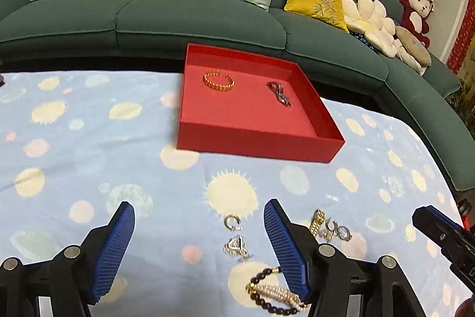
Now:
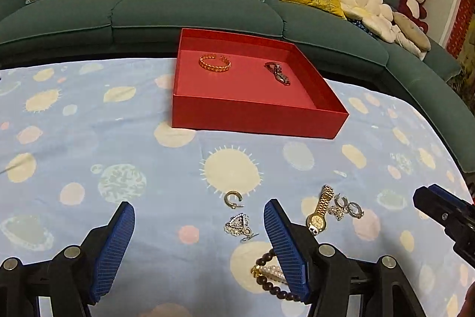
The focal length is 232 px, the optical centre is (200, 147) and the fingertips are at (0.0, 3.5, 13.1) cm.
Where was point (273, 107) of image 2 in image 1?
[273, 134]
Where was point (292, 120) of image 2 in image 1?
[291, 146]
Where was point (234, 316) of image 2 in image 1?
out of view
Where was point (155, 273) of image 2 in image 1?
[160, 288]
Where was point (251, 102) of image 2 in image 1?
[254, 130]
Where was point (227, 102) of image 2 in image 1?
[231, 129]
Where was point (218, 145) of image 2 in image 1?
[220, 170]
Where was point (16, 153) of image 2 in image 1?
[24, 166]
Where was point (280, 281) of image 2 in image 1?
[272, 297]
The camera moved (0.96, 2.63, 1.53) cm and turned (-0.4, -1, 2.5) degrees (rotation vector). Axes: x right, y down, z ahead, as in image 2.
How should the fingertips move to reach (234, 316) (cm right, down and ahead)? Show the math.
Same point in image 1: out of view, so can't triangulate
Depth by eye ≈ 15.0 cm
Right of the camera ≈ 2.8 cm
Down from the camera ≈ 13.6 cm
From the fingertips = (right, down, depth) − fingertips = (2.8, 13.6, 15.0) − (0.0, 3.5, 13.1) = (2.8, 10.1, 1.9) cm
Between the fingers? no
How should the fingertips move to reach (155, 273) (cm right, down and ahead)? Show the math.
Same point in image 1: (160, 288)
Lens distortion: large, but it mostly cancels out here
Corrected for the turn = (160, 288) rotated by (0.4, 1, -2.5) degrees = (170, 287)
Shift in x = 170 − 155 = 15 px
Pixels from centre = 170 − 200 = -30 px
Depth = (focal length × move right − pixels from centre × move ahead) / shift = (232 × 0.96 − (-30) × 1.53) / 15 = (222.72 − (-45.9)) / 15 = 268.62 / 15 = 17.9 cm
Right of the camera ≈ -3.9 cm
Down from the camera ≈ 11.0 cm
From the fingertips = (right, down, depth) − fingertips = (-3.9, 11.0, 17.9) − (0.0, 3.5, 13.1) = (-3.9, 7.5, 4.8) cm
Between the fingers? no
